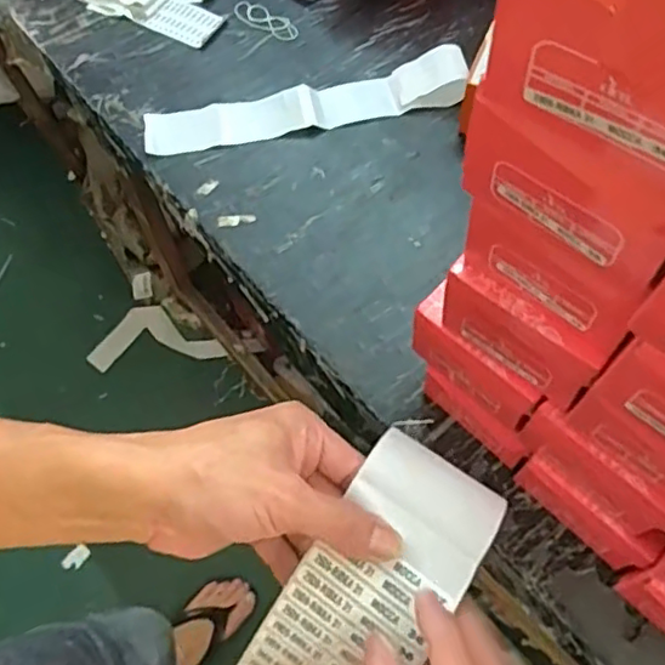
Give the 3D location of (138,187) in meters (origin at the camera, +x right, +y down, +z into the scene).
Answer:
(-0.475, -0.359, 1.654)

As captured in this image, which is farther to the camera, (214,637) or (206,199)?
(214,637)

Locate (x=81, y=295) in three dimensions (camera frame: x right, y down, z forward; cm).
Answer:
(-63.3, -10.0, 174.4)

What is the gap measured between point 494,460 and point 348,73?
58.6 centimetres

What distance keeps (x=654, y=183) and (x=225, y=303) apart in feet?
4.454

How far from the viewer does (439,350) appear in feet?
2.028

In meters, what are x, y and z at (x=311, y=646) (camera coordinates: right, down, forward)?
(-0.011, 0.154, 0.372)

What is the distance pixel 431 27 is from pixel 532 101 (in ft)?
2.644

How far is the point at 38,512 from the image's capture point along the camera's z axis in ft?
1.134

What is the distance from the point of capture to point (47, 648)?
0.686m

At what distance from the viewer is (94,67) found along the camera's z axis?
1.000 meters

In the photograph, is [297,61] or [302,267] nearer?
[302,267]

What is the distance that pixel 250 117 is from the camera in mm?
943

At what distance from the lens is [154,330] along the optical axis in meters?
1.656

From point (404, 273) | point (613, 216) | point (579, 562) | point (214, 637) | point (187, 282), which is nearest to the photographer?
point (613, 216)

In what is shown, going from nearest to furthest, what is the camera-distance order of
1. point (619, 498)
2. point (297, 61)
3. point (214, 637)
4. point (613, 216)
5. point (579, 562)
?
1. point (613, 216)
2. point (619, 498)
3. point (579, 562)
4. point (297, 61)
5. point (214, 637)

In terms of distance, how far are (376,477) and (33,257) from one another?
1.658 meters

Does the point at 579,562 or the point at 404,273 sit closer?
the point at 579,562

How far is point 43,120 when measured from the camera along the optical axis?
1.847m

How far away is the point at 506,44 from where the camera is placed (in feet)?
0.921

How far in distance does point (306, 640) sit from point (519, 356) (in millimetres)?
260

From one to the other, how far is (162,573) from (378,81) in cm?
105.4

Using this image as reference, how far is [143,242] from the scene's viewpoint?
5.468ft
